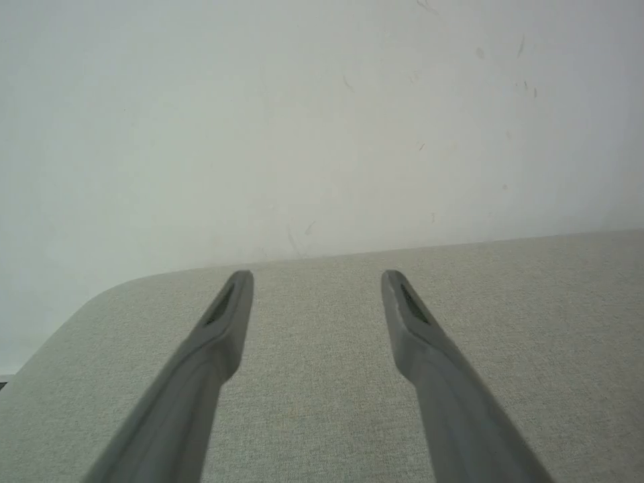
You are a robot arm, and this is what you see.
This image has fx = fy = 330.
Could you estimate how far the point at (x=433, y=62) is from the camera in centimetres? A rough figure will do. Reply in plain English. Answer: 47 cm, roughly.
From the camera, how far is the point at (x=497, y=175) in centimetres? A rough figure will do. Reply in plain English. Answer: That's 55 cm.
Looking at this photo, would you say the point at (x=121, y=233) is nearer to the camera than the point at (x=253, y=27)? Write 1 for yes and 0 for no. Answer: 0
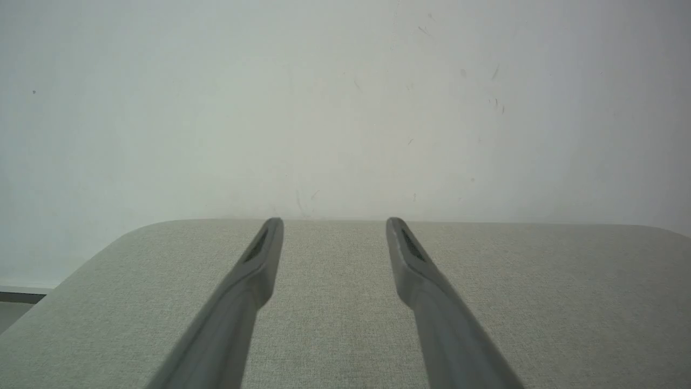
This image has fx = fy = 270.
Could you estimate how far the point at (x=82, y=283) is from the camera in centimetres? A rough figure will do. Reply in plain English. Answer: 32 cm, roughly.
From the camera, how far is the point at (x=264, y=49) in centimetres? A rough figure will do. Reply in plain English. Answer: That's 46 cm.
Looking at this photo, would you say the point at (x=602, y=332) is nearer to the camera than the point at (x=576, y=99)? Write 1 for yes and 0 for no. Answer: 1
